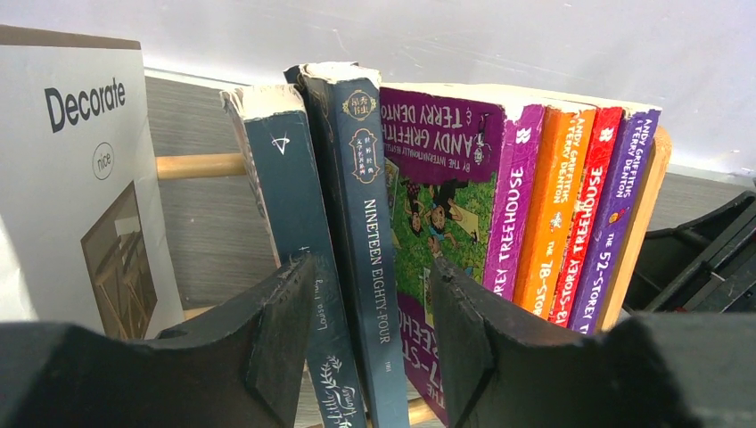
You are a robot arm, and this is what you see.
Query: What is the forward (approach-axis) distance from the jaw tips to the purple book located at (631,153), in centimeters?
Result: 6
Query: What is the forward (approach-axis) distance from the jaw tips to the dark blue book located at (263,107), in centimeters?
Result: 3
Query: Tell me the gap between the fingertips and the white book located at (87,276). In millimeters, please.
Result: 104
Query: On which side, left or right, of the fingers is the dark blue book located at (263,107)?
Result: left
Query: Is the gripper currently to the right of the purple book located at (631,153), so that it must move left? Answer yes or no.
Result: no
